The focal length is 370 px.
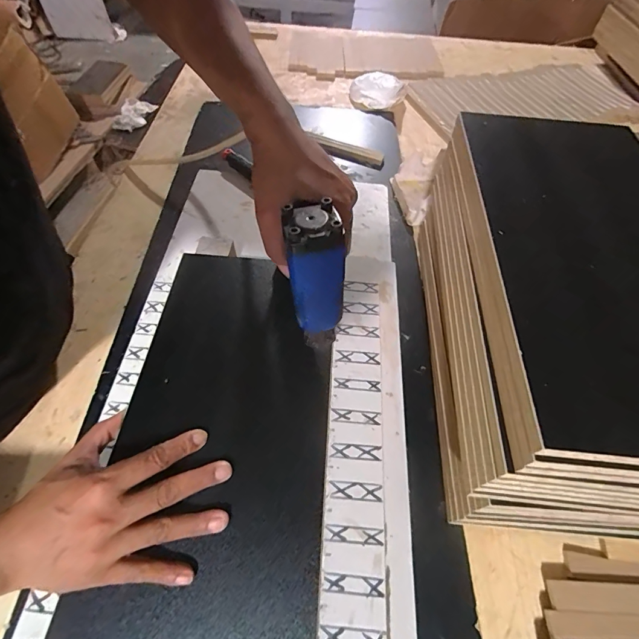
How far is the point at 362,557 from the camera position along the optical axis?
285 millimetres

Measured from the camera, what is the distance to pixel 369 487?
1.023 ft

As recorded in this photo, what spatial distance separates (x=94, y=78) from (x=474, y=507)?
7.465ft

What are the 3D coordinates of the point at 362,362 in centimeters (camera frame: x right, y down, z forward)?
(4.4, 4.4, 37.6)

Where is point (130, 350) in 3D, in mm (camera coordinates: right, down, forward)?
(-210, 35, 412)

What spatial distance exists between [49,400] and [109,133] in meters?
1.850

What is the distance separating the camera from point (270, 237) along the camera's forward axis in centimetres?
27.9

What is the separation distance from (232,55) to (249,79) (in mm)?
22

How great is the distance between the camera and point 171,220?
0.535 meters

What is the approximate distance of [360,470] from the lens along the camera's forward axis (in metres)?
0.319

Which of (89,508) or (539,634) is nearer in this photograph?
(89,508)

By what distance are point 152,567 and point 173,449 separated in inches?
3.16

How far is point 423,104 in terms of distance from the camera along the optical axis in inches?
29.55

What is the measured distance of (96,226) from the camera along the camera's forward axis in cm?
53.6

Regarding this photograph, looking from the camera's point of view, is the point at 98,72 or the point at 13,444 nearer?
the point at 13,444

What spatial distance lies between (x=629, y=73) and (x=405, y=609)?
3.725 ft

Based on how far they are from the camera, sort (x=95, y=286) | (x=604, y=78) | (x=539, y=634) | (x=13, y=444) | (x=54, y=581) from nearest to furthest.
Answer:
1. (x=54, y=581)
2. (x=539, y=634)
3. (x=13, y=444)
4. (x=95, y=286)
5. (x=604, y=78)

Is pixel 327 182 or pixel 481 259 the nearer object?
pixel 327 182

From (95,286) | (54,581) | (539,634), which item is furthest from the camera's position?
(95,286)

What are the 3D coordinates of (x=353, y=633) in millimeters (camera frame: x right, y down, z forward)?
(24, 220, 260)

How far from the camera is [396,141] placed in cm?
68.1

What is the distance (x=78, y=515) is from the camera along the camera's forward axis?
0.832 ft

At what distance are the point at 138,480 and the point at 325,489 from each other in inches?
5.77
